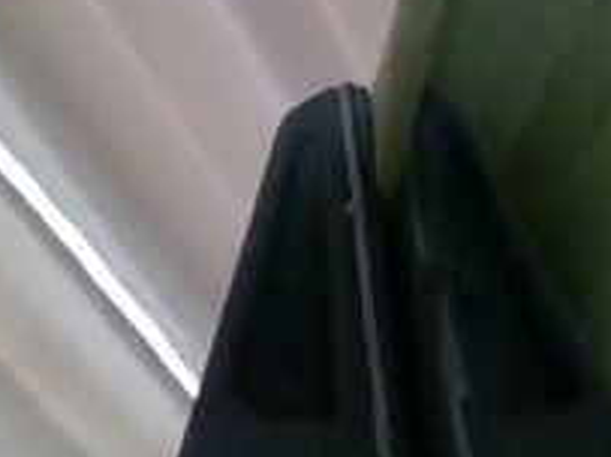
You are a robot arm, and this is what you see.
**Looking at this photo, what's the depth of the surface at (109, 272)?
1) 110 centimeters
2) 160 centimeters
3) 52 centimeters
4) 75 centimeters**
4

**i need the depth for the surface at (22, 46)
1) 206 centimeters
2) 115 centimeters
3) 64 centimeters
4) 36 centimeters**
3

**How much distance separates the camera from the surface at (97, 85)?
1) 69 centimeters
2) 103 centimeters**
1

**Give me the range from the camera to the surface at (67, 362).
1) 37 centimeters
2) 17 centimeters
3) 81 centimeters
4) 177 centimeters**
3

**What's the camera's distance to the surface at (139, 97)?
1) 44 centimeters
2) 72 centimeters**
2

**distance the surface at (139, 97) and the surface at (67, 362)
1) 24 centimeters
2) 14 centimeters
3) 8 centimeters**
1

